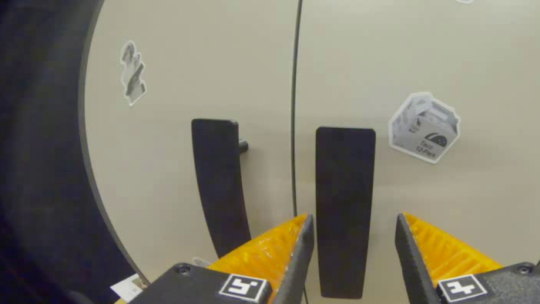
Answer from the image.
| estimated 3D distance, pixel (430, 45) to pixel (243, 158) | 0.15 m. |
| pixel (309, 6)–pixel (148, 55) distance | 0.14 m. |
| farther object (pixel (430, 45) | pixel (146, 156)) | Pixel (146, 156). |
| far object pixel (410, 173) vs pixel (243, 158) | Pixel (243, 158). |
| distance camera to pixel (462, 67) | 0.11 m. |
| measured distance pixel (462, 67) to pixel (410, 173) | 0.09 m. |
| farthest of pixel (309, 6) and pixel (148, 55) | Pixel (148, 55). |
